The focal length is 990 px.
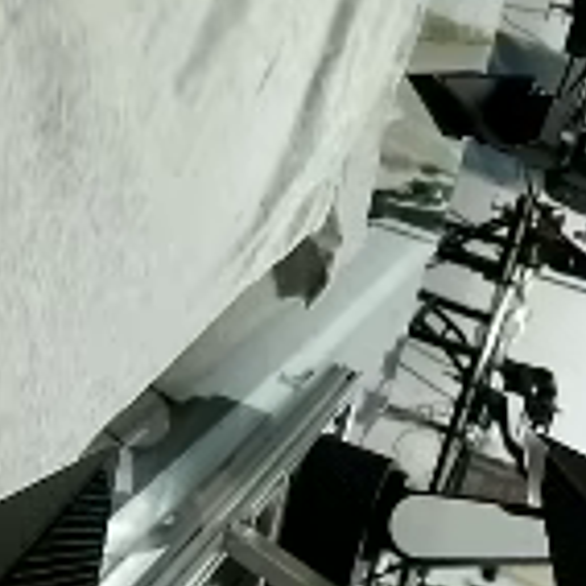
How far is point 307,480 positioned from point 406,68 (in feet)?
1.156

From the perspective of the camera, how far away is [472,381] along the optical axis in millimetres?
2787

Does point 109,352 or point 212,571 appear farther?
point 212,571

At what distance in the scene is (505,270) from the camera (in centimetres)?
261.5

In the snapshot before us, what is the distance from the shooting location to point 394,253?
3.481 ft

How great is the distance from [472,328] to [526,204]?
24.56 inches

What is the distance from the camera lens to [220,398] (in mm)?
659

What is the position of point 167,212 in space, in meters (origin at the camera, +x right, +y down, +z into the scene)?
(-0.056, -0.036, 0.446)

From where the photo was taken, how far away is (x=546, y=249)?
2.615 m

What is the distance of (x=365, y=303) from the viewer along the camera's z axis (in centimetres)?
99.3

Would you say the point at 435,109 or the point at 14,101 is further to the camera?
the point at 435,109

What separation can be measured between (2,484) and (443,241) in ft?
8.203

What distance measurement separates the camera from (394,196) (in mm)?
979

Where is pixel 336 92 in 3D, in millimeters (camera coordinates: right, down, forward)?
(27, -125, 621)

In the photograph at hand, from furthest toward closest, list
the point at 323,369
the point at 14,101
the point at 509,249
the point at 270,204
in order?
the point at 509,249
the point at 323,369
the point at 270,204
the point at 14,101

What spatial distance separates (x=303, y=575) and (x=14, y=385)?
0.352 m

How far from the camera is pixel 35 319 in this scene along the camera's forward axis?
0.362 m

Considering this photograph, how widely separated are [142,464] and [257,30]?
24.8 centimetres

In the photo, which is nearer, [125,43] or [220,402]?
[125,43]

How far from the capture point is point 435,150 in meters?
1.087

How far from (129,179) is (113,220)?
1.8cm

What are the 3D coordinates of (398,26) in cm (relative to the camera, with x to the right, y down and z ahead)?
(7.5, -18.9, 70.6)

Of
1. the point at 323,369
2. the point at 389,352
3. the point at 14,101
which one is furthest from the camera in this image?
the point at 389,352
